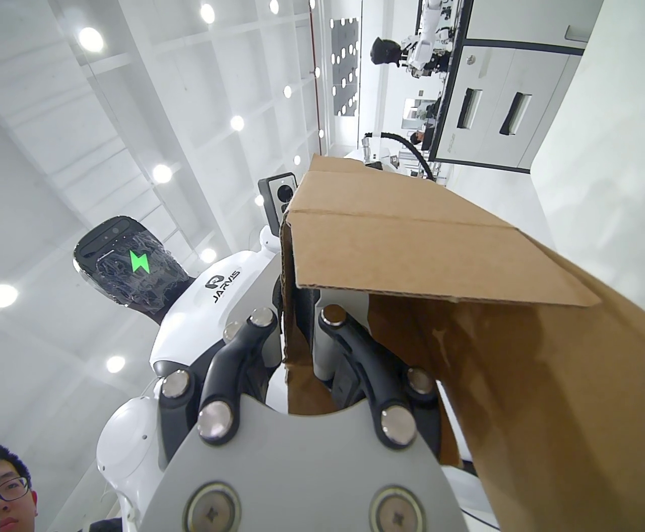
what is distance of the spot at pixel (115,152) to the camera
around 2.78 metres
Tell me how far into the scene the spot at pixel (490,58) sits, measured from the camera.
around 0.57 metres
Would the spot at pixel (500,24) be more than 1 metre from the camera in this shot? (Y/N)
N
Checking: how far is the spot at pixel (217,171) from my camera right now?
around 4.22 metres
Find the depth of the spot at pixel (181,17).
around 2.99 metres
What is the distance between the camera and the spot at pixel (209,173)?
around 4.09 metres
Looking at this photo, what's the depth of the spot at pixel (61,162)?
around 2.36 metres
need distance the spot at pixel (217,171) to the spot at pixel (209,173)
around 0.17 metres
